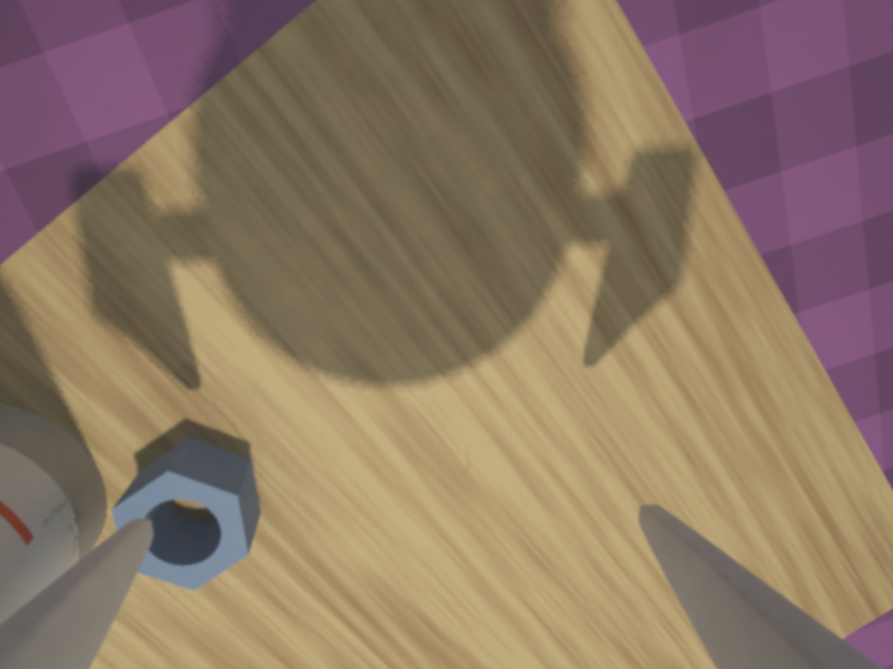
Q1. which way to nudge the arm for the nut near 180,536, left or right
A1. Left

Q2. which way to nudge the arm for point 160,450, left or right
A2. Left

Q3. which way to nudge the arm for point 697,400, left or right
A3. Right

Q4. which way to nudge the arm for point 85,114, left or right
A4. Left

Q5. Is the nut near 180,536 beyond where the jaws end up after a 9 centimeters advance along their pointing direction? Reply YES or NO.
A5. NO

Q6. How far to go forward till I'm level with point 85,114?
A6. 38 millimeters

